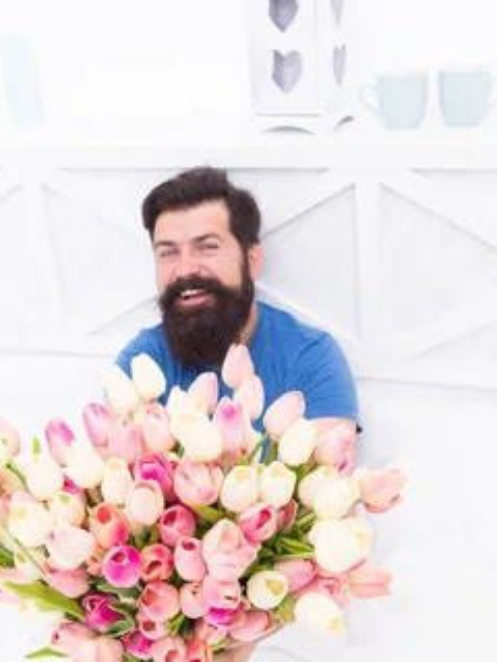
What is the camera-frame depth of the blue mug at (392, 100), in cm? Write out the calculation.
Edges: (362, 100), (428, 100)
Physical span parallel to the image plane ≈ 12.7 cm
Apparent span = 428 − 362 = 66 px
Focal length ≈ 800 px
Distance = focal length × physical span / apparent span = 800 × 12.7 / 66 = 153.9 cm
